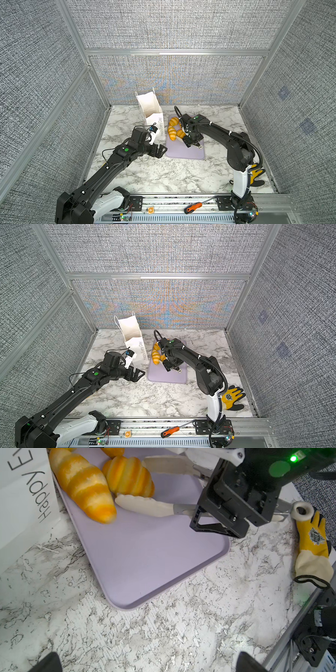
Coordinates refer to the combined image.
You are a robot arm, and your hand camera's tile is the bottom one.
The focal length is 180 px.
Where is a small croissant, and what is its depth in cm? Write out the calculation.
Position in the image: (129, 475)
Endpoints: (127, 495), (129, 457)
Apparent size = √((129 - 127)² + (495 - 457)²) = 38 px
Actual size ≈ 5.7 cm
Depth = focal length · actual size / apparent size = 180 · 5.7 / 38 = 27.0 cm
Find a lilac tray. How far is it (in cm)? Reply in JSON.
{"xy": [146, 562], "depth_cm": 29.8}
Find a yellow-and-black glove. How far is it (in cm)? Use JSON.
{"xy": [312, 545], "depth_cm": 43.3}
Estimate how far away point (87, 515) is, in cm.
27.6
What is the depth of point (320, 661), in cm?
36.4
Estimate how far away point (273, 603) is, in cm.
37.7
